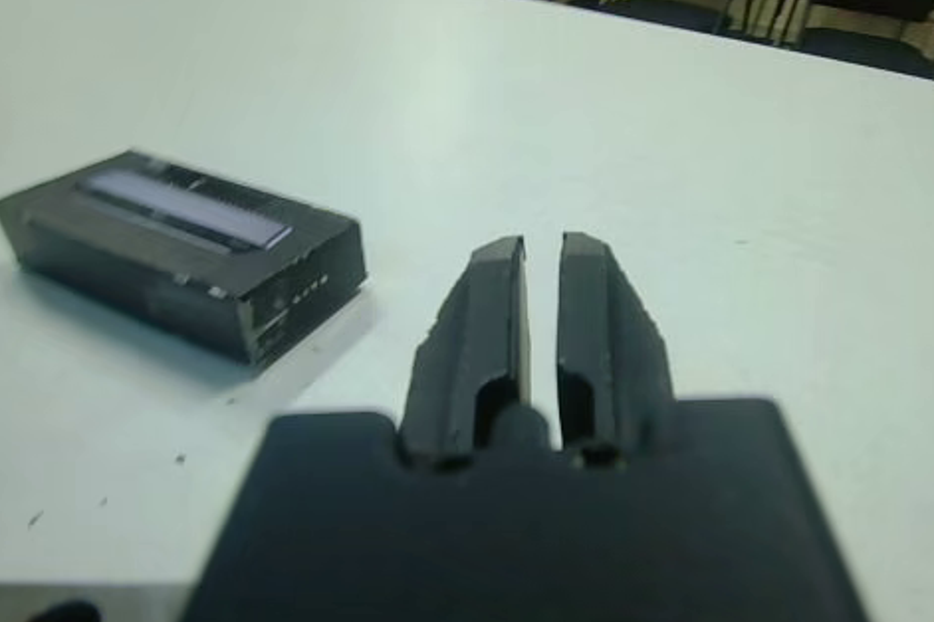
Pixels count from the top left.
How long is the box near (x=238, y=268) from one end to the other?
Around 12.0 centimetres

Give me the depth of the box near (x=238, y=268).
Around 17.9 centimetres

